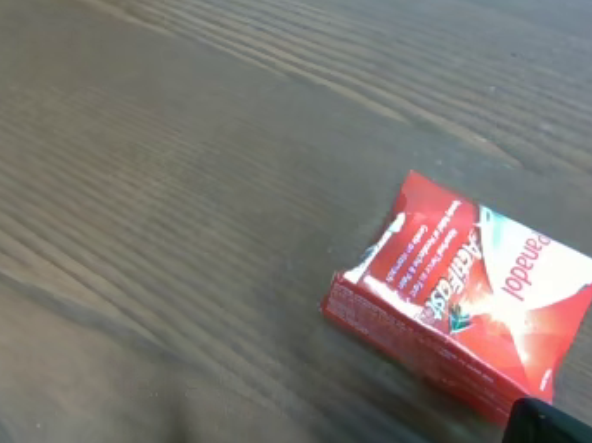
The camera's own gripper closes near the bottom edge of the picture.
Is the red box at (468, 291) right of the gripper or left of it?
Right.

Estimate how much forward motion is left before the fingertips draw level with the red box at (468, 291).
About 103 mm.

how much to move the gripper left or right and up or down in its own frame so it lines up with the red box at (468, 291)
Right by 89 mm, then down by 37 mm.

